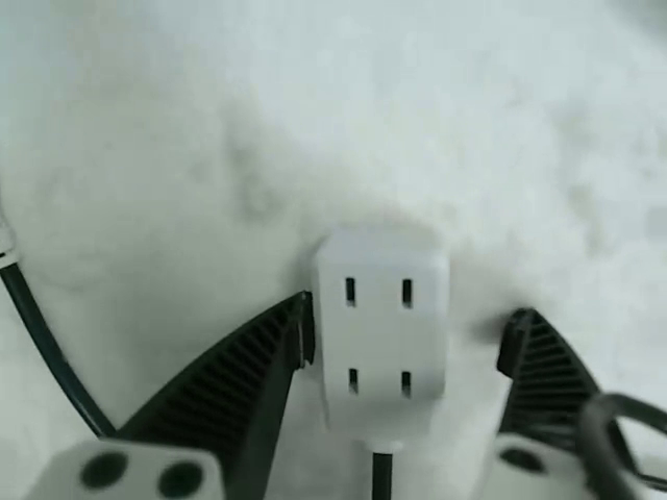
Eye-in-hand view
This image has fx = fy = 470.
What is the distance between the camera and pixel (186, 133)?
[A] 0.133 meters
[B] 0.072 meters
A
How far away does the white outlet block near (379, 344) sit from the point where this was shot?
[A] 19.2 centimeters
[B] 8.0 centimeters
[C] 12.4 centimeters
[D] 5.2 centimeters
C
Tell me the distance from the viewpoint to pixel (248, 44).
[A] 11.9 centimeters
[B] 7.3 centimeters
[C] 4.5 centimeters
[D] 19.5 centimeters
A
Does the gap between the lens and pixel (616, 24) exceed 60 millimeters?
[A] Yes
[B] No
A
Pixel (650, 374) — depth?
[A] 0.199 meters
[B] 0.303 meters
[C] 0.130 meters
C
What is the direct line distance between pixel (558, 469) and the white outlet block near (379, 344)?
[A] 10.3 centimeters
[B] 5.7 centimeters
B
